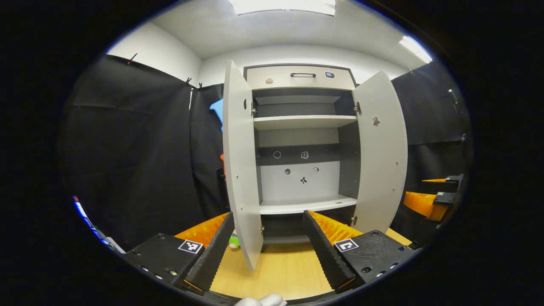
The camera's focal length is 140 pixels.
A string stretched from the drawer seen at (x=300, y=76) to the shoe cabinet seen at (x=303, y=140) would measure 377 mm.
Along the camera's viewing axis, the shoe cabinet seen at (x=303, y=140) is 711 mm out.
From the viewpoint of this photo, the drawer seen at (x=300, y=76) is 448 mm away.
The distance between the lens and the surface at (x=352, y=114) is 476 mm.
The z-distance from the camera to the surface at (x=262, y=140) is 730 mm.
